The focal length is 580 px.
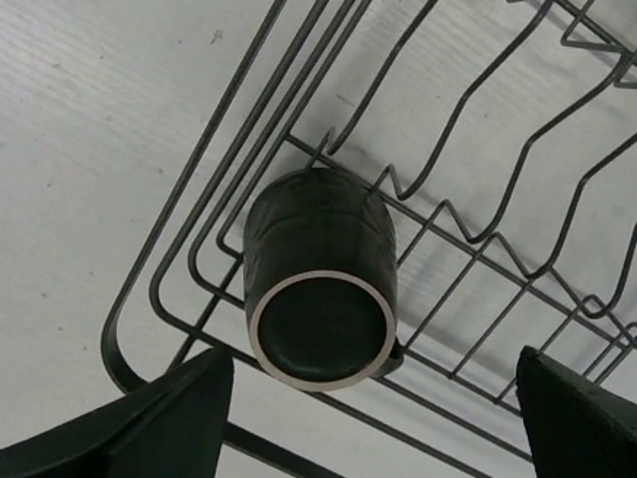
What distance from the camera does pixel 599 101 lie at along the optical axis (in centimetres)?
26.4

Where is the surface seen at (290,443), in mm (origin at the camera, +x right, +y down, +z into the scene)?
(-16, 122, 339)

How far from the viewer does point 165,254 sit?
0.971 ft

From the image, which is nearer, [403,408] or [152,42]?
[152,42]

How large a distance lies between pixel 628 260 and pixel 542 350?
67mm

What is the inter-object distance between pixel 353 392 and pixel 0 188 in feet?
0.682

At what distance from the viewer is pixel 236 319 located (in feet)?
1.017

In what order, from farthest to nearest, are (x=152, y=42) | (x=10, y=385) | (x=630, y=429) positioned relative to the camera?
(x=10, y=385), (x=152, y=42), (x=630, y=429)

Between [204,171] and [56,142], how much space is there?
6.8 centimetres

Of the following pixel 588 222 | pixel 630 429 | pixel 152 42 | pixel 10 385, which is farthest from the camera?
pixel 10 385

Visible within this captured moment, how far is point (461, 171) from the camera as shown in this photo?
278 mm

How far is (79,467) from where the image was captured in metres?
0.073

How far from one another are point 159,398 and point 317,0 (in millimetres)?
201

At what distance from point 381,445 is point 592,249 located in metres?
0.167

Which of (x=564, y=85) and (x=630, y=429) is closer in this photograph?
(x=630, y=429)

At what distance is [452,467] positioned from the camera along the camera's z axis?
34.6 cm

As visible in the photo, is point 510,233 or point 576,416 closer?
point 576,416

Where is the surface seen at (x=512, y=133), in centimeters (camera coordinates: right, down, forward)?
(9.4, -5.1, 27.1)

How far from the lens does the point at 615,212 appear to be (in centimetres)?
28.4

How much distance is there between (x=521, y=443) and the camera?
0.338 meters

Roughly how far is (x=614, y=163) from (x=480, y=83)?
0.081 metres

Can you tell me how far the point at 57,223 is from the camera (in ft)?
0.956

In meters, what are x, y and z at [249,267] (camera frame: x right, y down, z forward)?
(-0.025, 0.011, 0.220)
